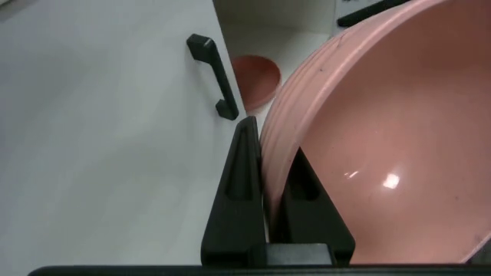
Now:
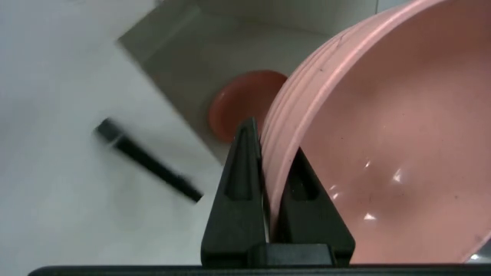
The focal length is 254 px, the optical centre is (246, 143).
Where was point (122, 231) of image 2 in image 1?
[182, 141]
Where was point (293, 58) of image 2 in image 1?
[269, 48]
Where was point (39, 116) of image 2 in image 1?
[160, 25]
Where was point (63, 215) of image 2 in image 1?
[156, 111]
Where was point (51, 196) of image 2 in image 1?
[154, 91]
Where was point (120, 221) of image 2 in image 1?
[182, 132]
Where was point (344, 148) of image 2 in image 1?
hidden
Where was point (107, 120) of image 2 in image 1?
[191, 40]
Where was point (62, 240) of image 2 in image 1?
[153, 133]
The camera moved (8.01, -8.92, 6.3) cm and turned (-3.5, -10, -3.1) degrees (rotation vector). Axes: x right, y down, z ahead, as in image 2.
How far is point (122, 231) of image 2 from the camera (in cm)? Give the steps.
Match in image 1: (182, 141)
Lens distortion: small
Without the rotation = (182, 141) rotated by (3.5, 10, 3.1) degrees = (228, 124)
Shift in y = 124 − 231 = -107 px
Pixels from centre = 124 − 143 = -19 px
Depth = (focal length × move down − pixels from centre × move ahead) ÷ shift = (254 × (-8.92) − (-19) × 6.3) ÷ (-107) = (-2265.68 − (-119.7)) ÷ (-107) = -2145.98 ÷ (-107) = 20.1 cm
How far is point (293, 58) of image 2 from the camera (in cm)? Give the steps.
Match in image 1: (269, 48)
Lens distortion: small
Without the rotation = (269, 48) rotated by (3.5, 10, 3.1) degrees = (322, 29)
Shift in x = 322 − 293 = 29 px
Pixels from centre = 322 − 246 = 76 px
Depth = (focal length × move right − pixels from centre × move ahead) ÷ shift = (254 × 8.01 − 76 × 6.3) ÷ 29 = (2034.54 − 478.8) ÷ 29 = 1555.74 ÷ 29 = 53.6 cm
